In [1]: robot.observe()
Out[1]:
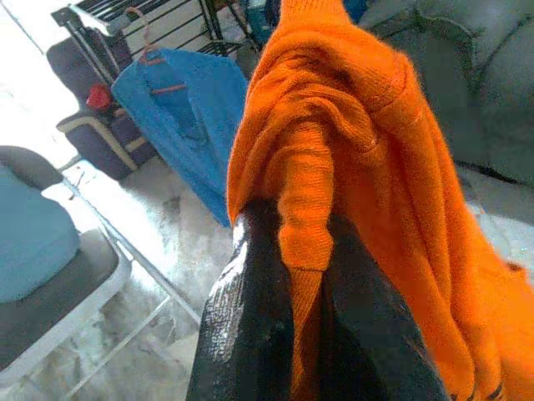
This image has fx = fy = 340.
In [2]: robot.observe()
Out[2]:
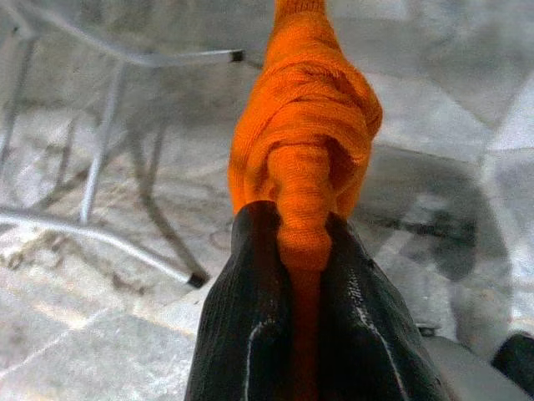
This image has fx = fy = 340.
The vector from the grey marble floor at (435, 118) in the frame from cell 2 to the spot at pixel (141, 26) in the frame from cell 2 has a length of 715mm.
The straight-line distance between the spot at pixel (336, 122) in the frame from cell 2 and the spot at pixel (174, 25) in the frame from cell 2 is 876mm.
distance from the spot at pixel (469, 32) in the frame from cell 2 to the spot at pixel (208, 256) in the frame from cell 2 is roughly 701mm
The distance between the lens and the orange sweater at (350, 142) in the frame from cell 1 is 78mm.
